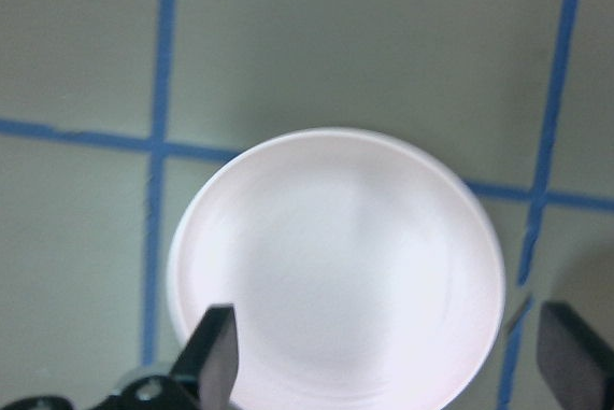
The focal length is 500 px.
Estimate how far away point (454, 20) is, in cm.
33.9
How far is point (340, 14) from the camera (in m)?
0.338
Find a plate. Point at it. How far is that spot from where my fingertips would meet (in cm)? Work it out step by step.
Where the fingertips would meet: at (386, 327), depth ≈ 15.9 cm
Plate: at (352, 252), depth ≈ 36.3 cm
Forward = object depth - fingertip depth = 36.3 - 15.9 = 20.4 cm
Right of the fingertips ≈ -1.0 cm
Down from the fingertips ≈ -0.4 cm
Straight-line distance = √(forward² + right² + down²) = √(20.4² + (-1.0)² + (-0.4)²) = 20.4 cm
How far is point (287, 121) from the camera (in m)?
0.350
